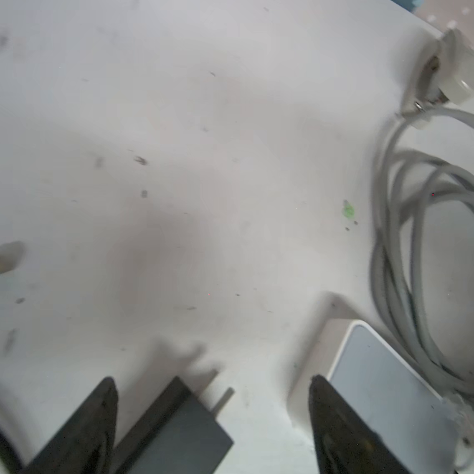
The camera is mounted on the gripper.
Q: Suppose a tracker confused the two and placed the black power adapter at <181, 434> at the switch at <381, 382>'s location. In the image, is its error toward the right or left?
A: right
Q: Which should a helper touch first if told to work through the objects from left to right in this photo, the switch at <381, 382> or the black power adapter at <181, 434>?
A: the black power adapter
